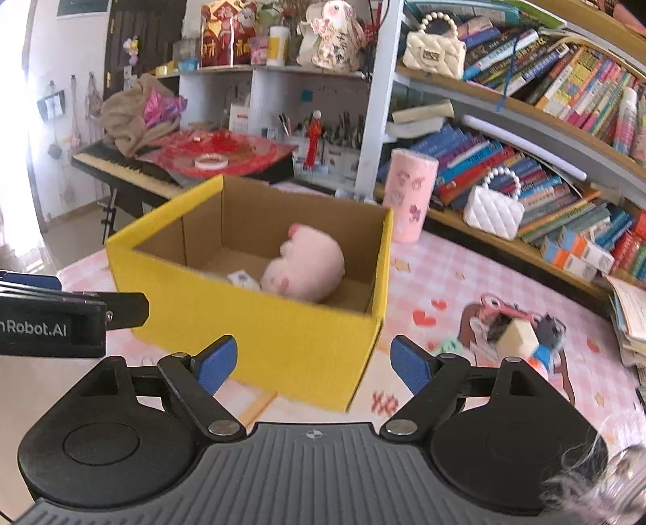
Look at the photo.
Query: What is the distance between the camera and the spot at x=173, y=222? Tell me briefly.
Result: About 12.2 inches from the camera.
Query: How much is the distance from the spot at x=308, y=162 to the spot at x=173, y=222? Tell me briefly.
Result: I get 18.6 inches.
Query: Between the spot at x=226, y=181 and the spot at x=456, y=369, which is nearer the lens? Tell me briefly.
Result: That would be the spot at x=456, y=369.
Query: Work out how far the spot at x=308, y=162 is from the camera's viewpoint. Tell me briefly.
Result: Close to 27.8 inches.
